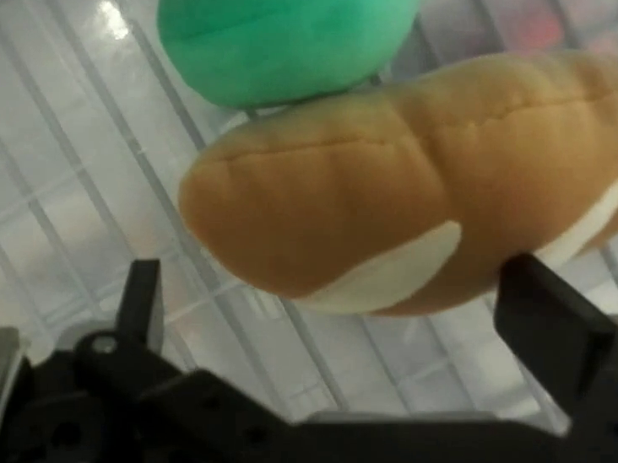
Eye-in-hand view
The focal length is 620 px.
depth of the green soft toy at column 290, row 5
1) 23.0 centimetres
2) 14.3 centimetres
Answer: 2) 14.3 centimetres
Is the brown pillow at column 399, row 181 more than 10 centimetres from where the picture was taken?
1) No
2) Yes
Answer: 2) Yes
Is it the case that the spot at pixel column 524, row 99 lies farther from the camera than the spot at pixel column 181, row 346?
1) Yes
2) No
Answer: 2) No
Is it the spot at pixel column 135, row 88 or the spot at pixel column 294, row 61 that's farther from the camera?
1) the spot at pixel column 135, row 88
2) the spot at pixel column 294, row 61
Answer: 1) the spot at pixel column 135, row 88
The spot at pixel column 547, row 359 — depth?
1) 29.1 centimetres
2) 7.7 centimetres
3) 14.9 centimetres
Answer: 3) 14.9 centimetres
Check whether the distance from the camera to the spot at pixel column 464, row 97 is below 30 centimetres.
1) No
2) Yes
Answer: 2) Yes
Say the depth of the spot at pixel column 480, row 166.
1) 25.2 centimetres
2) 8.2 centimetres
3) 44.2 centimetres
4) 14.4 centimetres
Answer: 4) 14.4 centimetres
